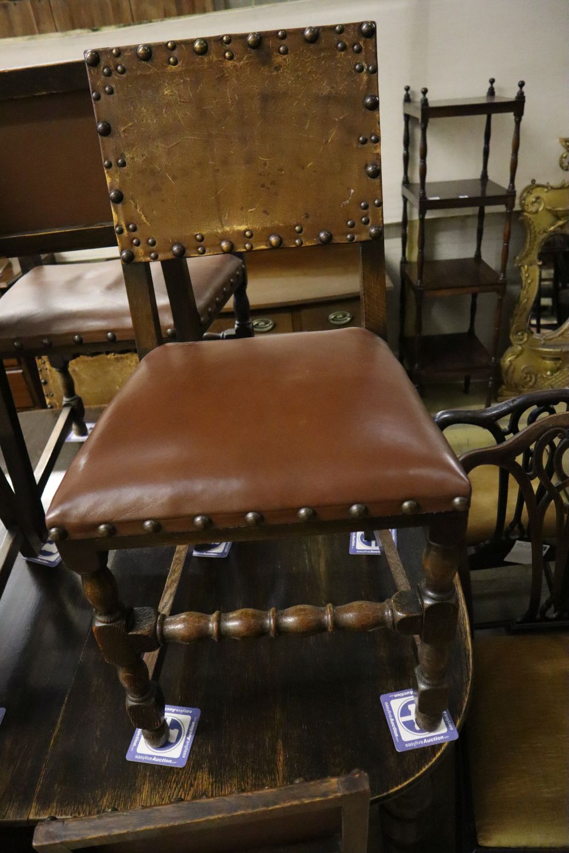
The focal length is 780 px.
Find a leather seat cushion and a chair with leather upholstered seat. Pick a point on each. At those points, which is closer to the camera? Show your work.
Leather seat cushion: pixel (259, 438), depth ≈ 96.3 cm
Chair with leather upholstered seat: pixel (258, 390), depth ≈ 106.3 cm
Compare the depths: 96.3 < 106.3
Closer to the camera: leather seat cushion
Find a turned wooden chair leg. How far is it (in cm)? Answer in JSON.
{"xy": [437, 617], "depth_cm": 101.3}
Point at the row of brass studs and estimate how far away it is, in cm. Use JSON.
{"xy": [258, 518], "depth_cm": 92.3}
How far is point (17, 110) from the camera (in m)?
1.26
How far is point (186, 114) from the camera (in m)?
1.18
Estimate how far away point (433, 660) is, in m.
1.05
